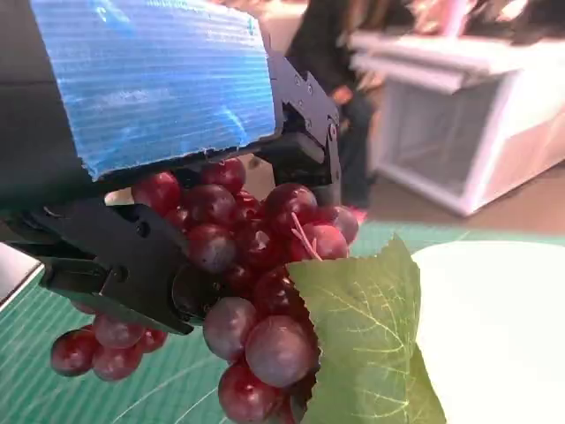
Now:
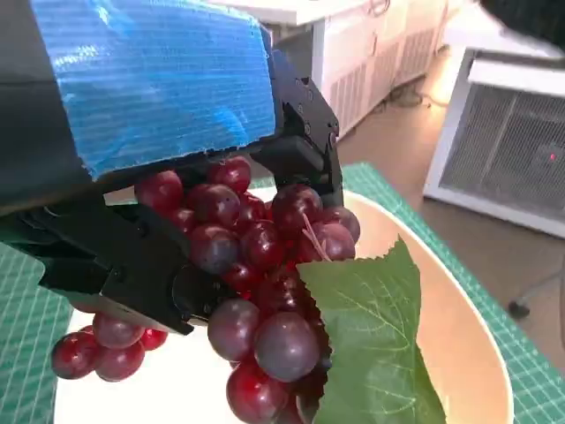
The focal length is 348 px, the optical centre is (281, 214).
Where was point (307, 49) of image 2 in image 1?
[478, 100]
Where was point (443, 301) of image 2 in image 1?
out of view
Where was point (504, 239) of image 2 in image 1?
out of view
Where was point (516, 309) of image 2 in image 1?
out of view
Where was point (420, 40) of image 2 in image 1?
out of view
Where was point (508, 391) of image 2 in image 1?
out of view
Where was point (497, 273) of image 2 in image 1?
out of view
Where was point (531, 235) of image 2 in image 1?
out of view
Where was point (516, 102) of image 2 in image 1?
out of view
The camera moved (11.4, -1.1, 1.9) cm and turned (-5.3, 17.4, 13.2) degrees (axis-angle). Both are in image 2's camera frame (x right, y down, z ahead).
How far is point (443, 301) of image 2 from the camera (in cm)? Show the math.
Match in image 1: out of view, so can't triangulate
Depth by eye ≈ 22.8 cm
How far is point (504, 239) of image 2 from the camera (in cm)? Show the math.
Match in image 1: out of view, so can't triangulate
Depth by eye ≈ 144.8 cm
